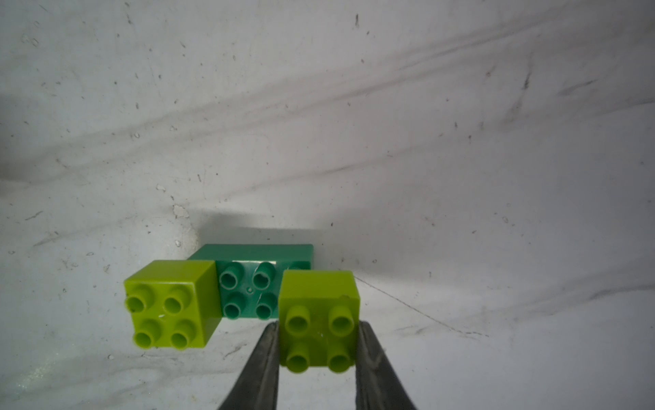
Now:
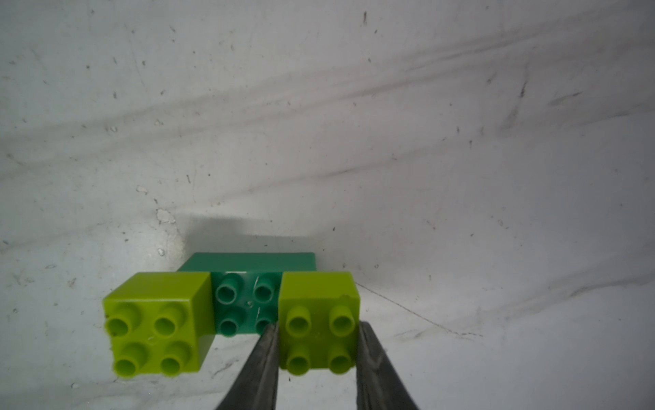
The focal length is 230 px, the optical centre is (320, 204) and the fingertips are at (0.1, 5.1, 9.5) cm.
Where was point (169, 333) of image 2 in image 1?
[176, 311]
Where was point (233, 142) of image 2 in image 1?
[237, 144]
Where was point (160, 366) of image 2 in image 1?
[171, 340]
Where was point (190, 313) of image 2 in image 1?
[194, 295]
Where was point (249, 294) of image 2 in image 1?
[249, 281]
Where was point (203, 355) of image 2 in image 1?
[209, 334]
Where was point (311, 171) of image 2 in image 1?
[309, 169]
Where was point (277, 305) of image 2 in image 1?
[276, 297]
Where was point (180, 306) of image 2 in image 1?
[185, 288]
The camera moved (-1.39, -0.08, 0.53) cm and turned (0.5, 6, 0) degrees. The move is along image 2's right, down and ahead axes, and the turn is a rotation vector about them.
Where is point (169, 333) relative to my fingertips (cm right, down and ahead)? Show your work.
Same point in image 1: (176, 311)
Lens distortion: small
Corrected for the turn = (176, 311) rotated by (-0.5, -6, 0) degrees = (139, 322)
Disparity in x = 139 − 169 = -30 px
Pixels from centre = 139 − 320 = -181 px
Depth = (focal length × move right − pixels from centre × move ahead) / disparity = (230 × (-1.39) − (-181) × 0.53) / (-30) = (-319.7 − (-95.93)) / (-30) = -223.77 / (-30) = 7.5 cm
Right of the camera ≈ -4.9 cm
Down from the camera ≈ 3.9 cm
Offset = (right, down, depth) − fingertips = (-4.9, 3.9, 7.5) − (0.1, 5.1, 9.5) = (-5.0, -1.2, -2.0) cm
If I closed now, would that point be between the fingertips? no
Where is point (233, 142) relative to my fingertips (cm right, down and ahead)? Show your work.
Same point in image 1: (237, 144)
Lens distortion: small
Corrected for the turn = (237, 144) rotated by (-0.5, -6, 0) degrees = (209, 143)
Disparity in x = 209 − 233 = -24 px
Pixels from centre = 209 − 320 = -111 px
Depth = (focal length × move right − pixels from centre × move ahead) / disparity = (230 × (-1.39) − (-111) × 0.53) / (-24) = (-319.7 − (-58.83)) / (-24) = -260.87 / (-24) = 10.9 cm
Right of the camera ≈ -4.1 cm
Down from the camera ≈ -2.7 cm
Offset = (right, down, depth) − fingertips = (-4.1, -2.7, 10.9) − (0.1, 5.1, 9.5) = (-4.2, -7.8, 1.4) cm
If I closed now, would that point be between the fingertips? no
